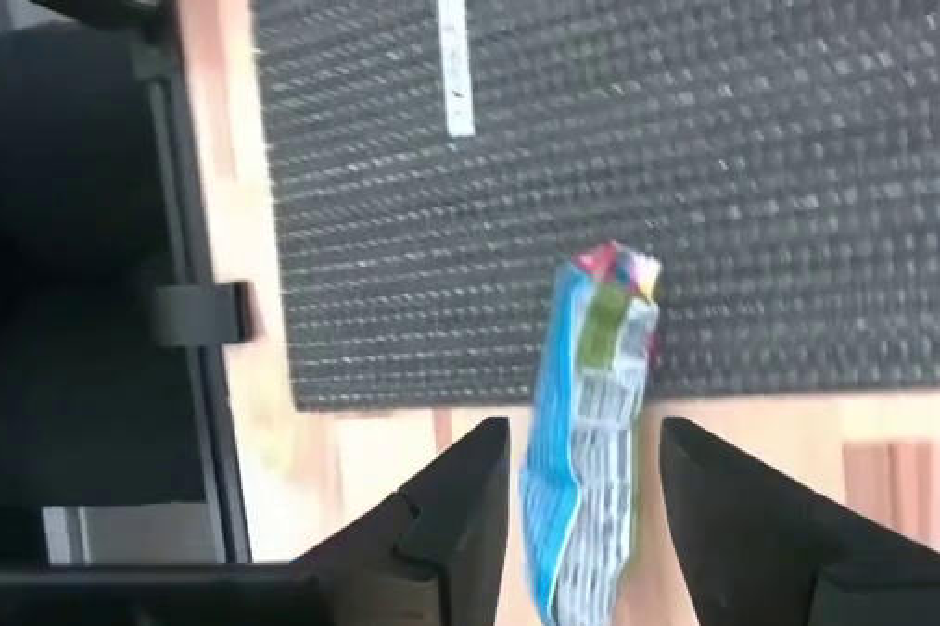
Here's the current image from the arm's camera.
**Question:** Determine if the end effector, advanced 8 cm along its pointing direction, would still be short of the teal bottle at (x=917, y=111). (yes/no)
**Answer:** not in this picture

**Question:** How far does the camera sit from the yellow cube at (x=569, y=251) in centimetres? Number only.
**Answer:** not in the image

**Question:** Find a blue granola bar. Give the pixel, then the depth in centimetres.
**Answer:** (x=586, y=445), 17.0 cm

